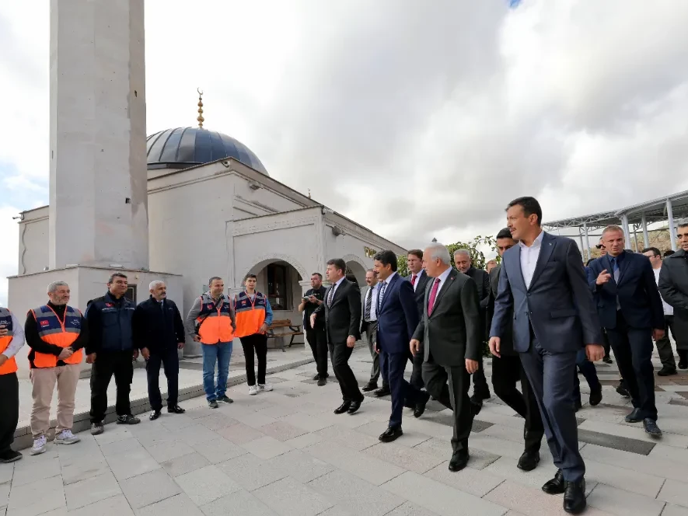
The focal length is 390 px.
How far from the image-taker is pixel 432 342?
11.5 feet

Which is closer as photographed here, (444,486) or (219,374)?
(444,486)

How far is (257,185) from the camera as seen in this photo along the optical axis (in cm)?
1634

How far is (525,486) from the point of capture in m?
2.83

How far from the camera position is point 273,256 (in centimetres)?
1412

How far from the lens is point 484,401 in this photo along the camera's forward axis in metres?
5.34

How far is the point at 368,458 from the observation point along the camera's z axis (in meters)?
3.54

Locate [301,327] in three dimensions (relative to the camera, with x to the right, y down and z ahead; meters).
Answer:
(-1.75, 2.85, 15.95)

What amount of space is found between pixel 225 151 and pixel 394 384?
746 inches

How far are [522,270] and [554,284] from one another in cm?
26

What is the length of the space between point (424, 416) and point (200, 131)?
2036 cm

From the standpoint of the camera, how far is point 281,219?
14073mm

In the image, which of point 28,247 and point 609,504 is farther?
point 28,247

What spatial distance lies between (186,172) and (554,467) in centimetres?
1615

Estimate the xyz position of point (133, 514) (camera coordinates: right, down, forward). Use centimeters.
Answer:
(-150, 183, 280)

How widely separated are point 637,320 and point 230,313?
17.7 ft

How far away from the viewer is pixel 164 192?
653 inches

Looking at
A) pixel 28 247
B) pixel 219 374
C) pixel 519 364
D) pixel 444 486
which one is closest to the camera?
pixel 444 486

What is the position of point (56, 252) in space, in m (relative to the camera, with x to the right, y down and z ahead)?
(-8.61, -0.15, 11.77)

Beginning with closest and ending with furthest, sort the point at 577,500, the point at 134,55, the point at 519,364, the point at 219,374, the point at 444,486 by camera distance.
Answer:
1. the point at 577,500
2. the point at 444,486
3. the point at 519,364
4. the point at 219,374
5. the point at 134,55

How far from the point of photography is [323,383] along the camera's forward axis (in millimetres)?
7082

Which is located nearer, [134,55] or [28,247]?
[134,55]

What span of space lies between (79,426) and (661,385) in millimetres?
8113
